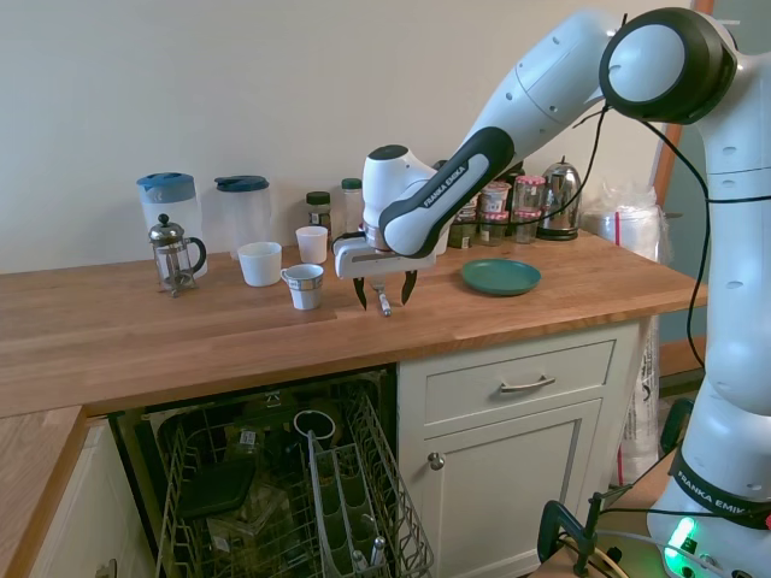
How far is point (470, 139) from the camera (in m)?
0.637
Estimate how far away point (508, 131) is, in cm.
61.9
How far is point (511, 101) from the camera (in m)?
0.612
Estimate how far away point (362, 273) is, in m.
0.935
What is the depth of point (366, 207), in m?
0.843
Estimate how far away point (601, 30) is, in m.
0.536
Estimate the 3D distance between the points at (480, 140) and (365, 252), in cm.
34.6
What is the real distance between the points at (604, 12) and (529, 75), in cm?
9.8
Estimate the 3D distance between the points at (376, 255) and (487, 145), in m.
0.354
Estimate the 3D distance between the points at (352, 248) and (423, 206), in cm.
23.5
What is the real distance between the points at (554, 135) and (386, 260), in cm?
39.6
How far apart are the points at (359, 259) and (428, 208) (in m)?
0.255
